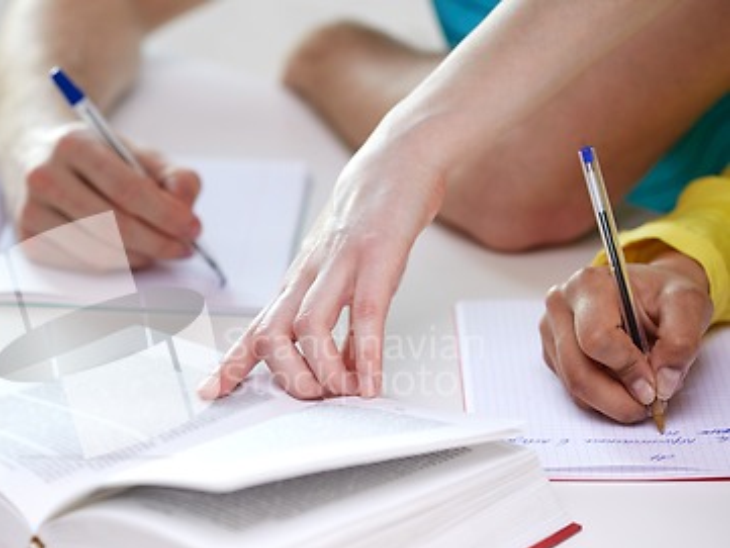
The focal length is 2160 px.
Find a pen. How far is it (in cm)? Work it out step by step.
Position in the image: (617, 261)
Edge pixels: (585, 148), (662, 431)
Size in the image = √((662 − 585)² + (431 − 148)²) = 293 px
Real size ≈ 13.8 cm
Depth = focal length × real size / size in the image = 2160 × 13.8 / 293 = 101.7 cm
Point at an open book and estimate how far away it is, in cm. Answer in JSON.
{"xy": [211, 506], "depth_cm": 87.0}
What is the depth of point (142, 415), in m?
0.958
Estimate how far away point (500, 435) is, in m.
0.930
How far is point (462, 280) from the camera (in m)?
1.218
